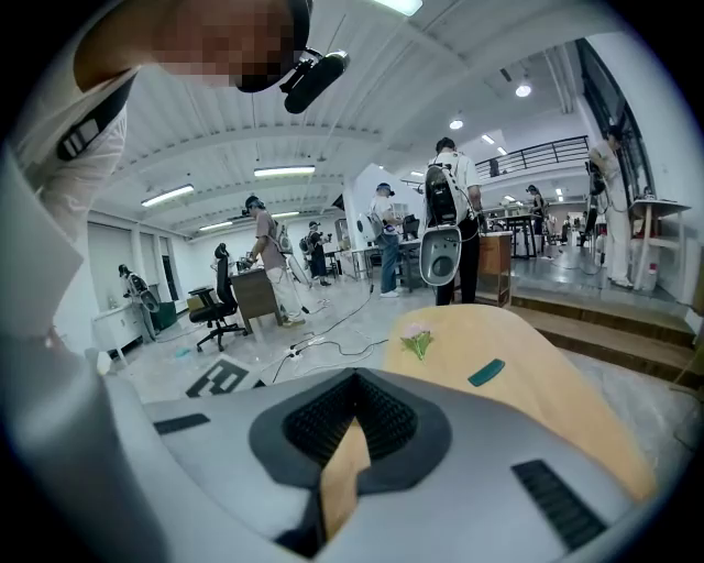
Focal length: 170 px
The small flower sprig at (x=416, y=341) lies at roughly 1.5 ft from the camera.
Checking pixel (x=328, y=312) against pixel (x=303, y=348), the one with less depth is pixel (x=303, y=348).
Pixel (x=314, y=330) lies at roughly 5.8 ft from the camera.
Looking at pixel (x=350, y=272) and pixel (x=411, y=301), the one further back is pixel (x=350, y=272).
